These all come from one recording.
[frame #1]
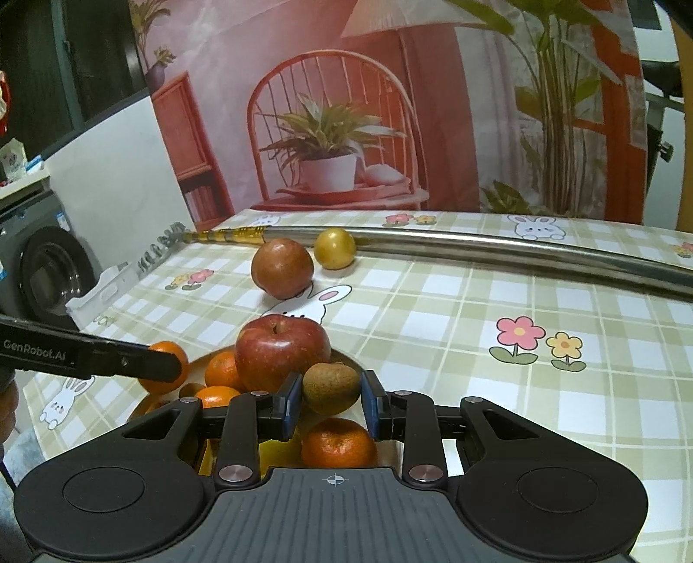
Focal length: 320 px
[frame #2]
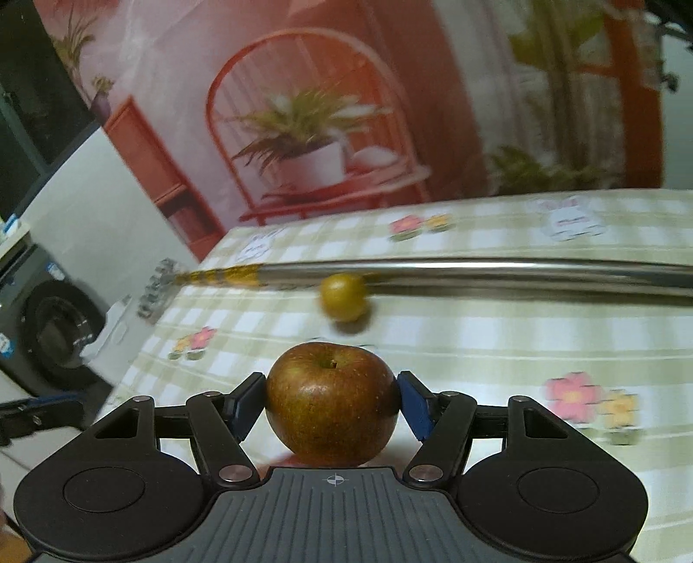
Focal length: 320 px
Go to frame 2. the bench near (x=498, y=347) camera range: 226 mm
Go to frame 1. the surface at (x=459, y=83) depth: 467 mm
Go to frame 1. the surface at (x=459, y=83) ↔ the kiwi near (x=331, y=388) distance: 607 mm
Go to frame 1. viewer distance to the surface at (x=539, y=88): 400 mm
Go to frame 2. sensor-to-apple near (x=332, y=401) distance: 111 mm
